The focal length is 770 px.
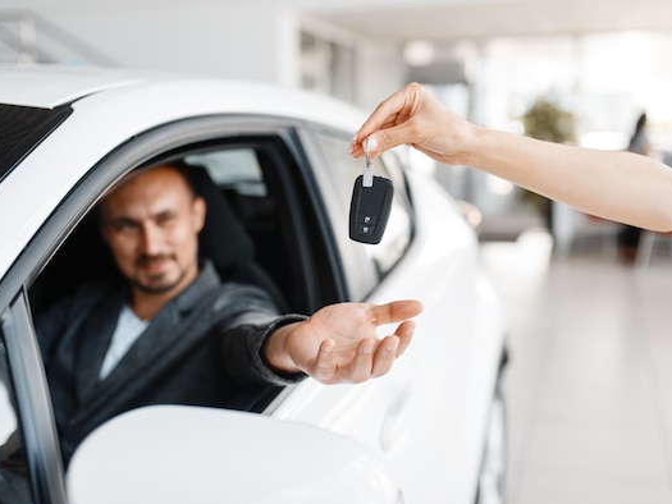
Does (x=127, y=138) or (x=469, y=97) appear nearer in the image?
(x=127, y=138)

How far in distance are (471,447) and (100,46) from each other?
424 inches

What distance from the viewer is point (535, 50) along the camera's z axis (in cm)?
1273

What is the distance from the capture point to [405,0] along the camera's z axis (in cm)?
969

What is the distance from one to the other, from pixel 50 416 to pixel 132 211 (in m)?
0.84

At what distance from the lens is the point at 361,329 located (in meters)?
1.02

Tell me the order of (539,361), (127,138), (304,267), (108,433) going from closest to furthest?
(108,433), (127,138), (304,267), (539,361)

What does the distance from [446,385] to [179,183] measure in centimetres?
72

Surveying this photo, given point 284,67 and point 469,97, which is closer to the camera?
point 284,67

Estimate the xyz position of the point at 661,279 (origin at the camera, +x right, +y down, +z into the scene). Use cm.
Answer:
(301, 25, 711)

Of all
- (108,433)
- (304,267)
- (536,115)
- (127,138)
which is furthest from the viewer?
(536,115)

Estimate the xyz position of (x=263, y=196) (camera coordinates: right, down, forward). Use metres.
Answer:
(-0.20, -0.15, 2.07)

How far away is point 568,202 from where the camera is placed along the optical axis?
1111 millimetres

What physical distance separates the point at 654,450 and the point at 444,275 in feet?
6.09

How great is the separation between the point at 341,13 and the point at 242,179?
883 centimetres

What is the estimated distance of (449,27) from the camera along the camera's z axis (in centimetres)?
1172

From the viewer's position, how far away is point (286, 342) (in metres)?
1.11

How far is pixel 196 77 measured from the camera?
4.54 feet

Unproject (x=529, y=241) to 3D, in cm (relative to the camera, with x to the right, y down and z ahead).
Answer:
(240, -14, 953)

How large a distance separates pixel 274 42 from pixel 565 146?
966 cm

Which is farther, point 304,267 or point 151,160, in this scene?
point 304,267

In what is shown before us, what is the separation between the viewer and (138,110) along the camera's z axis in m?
1.09

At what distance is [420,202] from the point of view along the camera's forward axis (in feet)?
6.90
